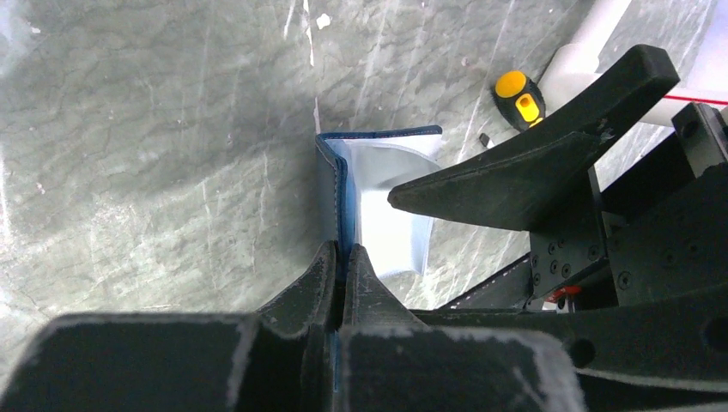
1. Need depth of the surface at <324, 299> from the camera.
1) 8.9 cm
2) 15.8 cm
1) 8.9 cm
2. How far from the surface at <451, 136> is the surface at <424, 94>?
1) 9.0 cm
2) 4.6 cm
2) 4.6 cm
3. Can you tell how far the surface at <451, 136> is from the camera?
1) 17.4 cm
2) 42.9 cm
3) 27.3 cm
4) 67.4 cm
3) 27.3 cm
4. I want to know how far the surface at <515, 125> is from the camera.
1) 28.9 cm
2) 16.8 cm
1) 28.9 cm
5. depth of the surface at <475, 194>
1) 5.8 cm
2) 17.6 cm
3) 10.1 cm
2) 17.6 cm
6. The surface at <515, 125> from the surface at <694, 52>, distance?
1) 82.1 cm
2) 41.3 cm
2) 41.3 cm
7. How far away does the surface at <694, 52> sit from the point where this was shot?
1) 49.4 cm
2) 86.0 cm
1) 49.4 cm
8. Tell me the distance from the viewpoint to the surface at <470, 172>.
1) 16.5 cm
2) 29.4 cm
1) 16.5 cm
